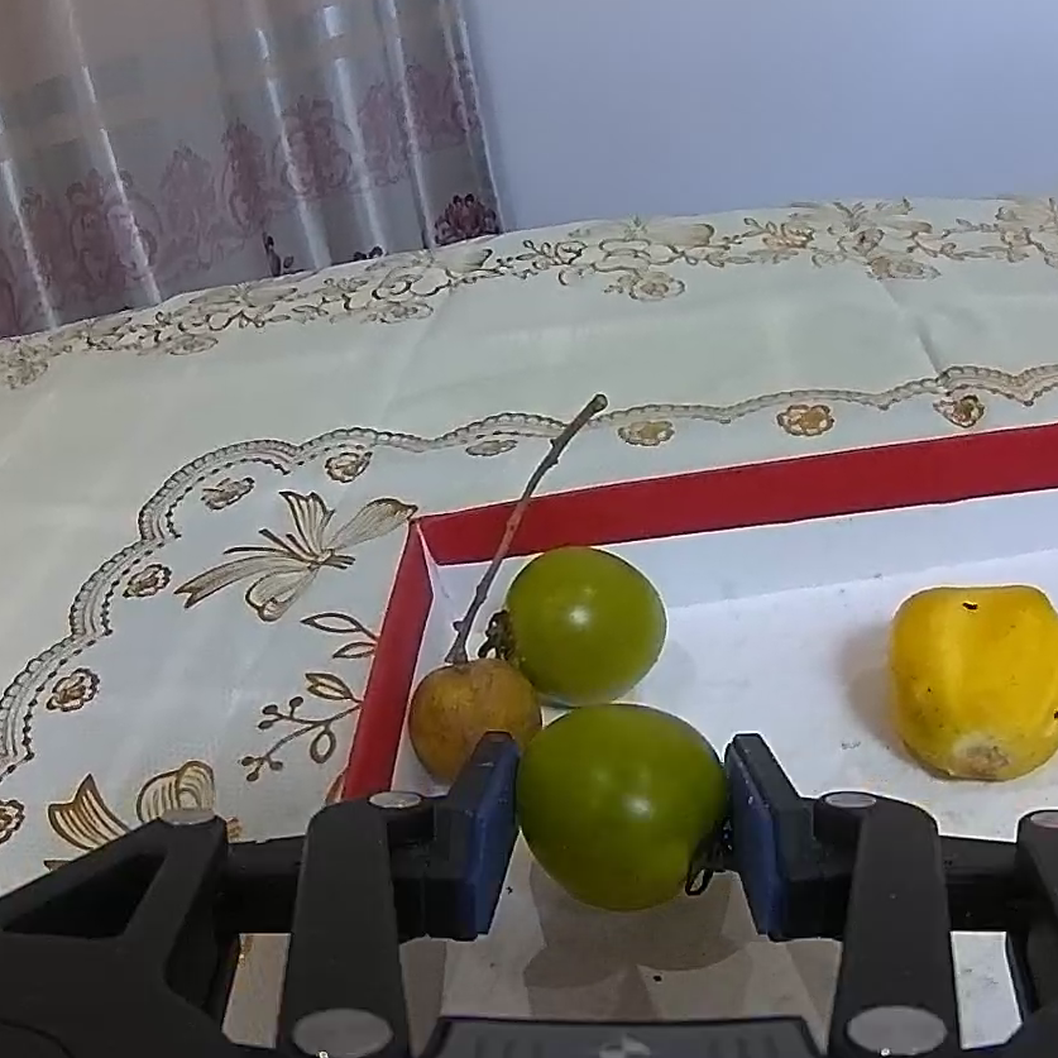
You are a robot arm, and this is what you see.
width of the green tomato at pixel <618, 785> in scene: 3 centimetres.
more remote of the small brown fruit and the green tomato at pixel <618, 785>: The small brown fruit.
